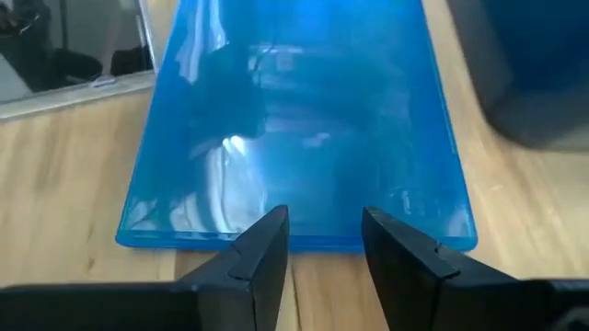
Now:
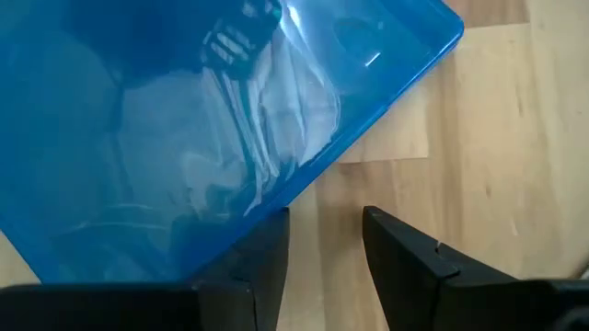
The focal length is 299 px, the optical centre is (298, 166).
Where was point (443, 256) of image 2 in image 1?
on the gripper
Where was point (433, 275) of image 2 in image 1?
on the gripper
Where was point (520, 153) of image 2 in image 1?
out of view
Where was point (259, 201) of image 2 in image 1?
moved
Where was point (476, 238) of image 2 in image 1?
out of view
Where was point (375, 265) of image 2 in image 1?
on the gripper
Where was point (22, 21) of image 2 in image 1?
out of view
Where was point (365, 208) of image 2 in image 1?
on the gripper
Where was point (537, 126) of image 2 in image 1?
out of view
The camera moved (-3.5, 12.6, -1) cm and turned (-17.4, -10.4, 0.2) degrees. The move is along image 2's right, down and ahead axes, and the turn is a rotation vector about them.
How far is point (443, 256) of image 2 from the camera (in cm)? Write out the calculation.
Same point in image 1: it moves with the camera, so can't triangulate
Depth ~ 6.6 cm
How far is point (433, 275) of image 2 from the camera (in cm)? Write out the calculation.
Same point in image 1: it moves with the camera, so can't triangulate
Depth ~ 5.9 cm
